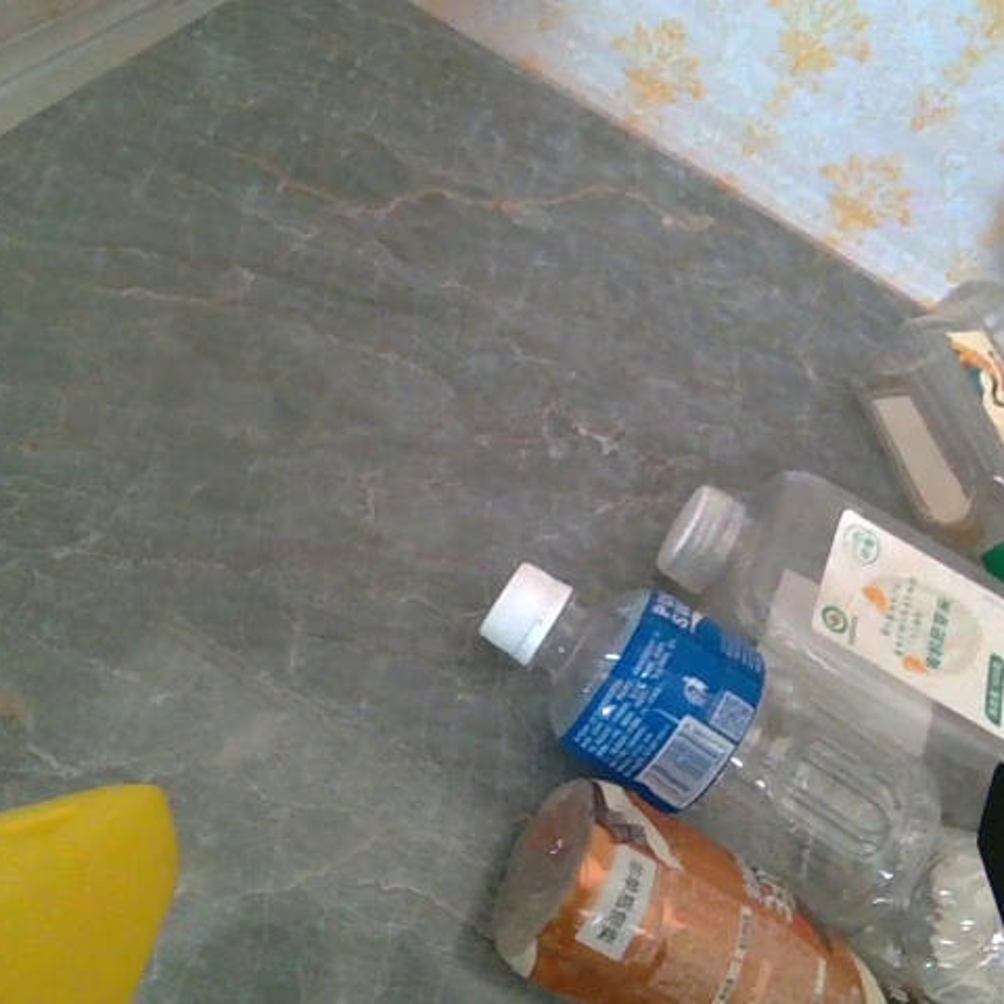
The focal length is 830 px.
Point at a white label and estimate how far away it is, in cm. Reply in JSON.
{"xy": [894, 605], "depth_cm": 31.4}
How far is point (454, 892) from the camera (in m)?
0.267
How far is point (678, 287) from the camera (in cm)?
44.0
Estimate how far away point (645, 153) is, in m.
0.488
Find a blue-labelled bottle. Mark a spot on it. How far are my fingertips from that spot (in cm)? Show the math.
Where the fingertips would meet: at (575, 808), depth ≈ 9.4 cm
Blue-labelled bottle: at (670, 701), depth ≈ 25.4 cm
Forward = object depth - fingertip depth = 25.4 - 9.4 = 16.0 cm
Right of the fingertips ≈ 3.1 cm
Down from the fingertips ≈ 2.6 cm
Total distance = √(forward² + right² + down²) = √(16.0² + 3.1² + 2.6²) = 16.5 cm
